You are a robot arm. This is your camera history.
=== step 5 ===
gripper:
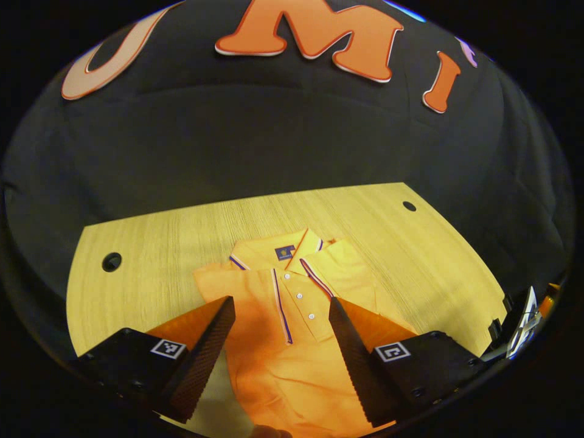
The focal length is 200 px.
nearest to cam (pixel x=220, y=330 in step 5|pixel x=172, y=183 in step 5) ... pixel x=220, y=330 in step 5
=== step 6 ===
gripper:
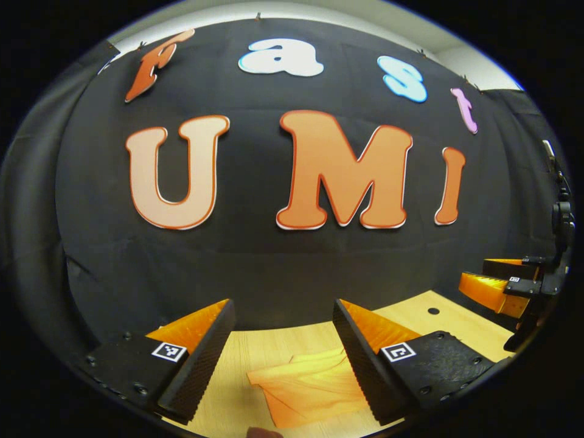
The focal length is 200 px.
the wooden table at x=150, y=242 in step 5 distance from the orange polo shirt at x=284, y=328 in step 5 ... 13.6 in
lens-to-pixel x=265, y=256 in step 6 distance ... 19.5 in
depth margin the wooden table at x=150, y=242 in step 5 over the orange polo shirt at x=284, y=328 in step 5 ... 3.8 in
